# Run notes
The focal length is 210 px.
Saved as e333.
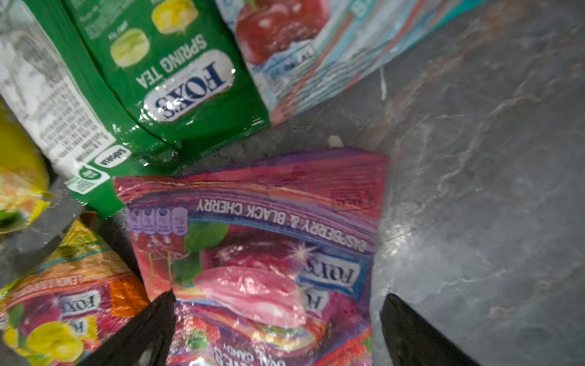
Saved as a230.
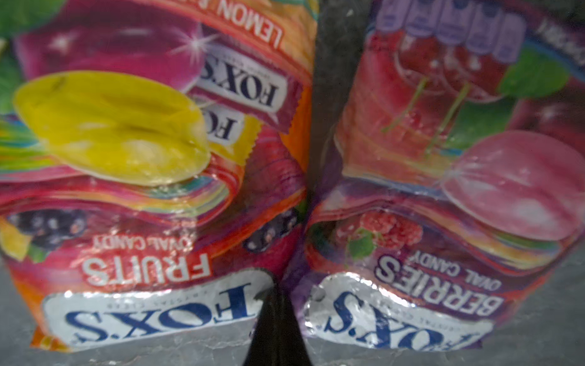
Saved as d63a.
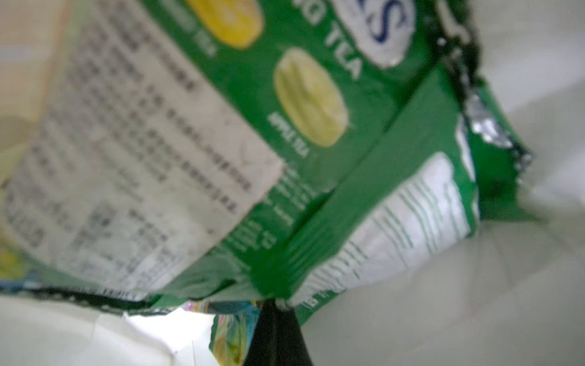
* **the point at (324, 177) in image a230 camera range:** 3in
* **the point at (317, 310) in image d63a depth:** 5in
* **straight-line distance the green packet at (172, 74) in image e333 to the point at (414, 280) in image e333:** 6in
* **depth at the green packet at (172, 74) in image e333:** 3in
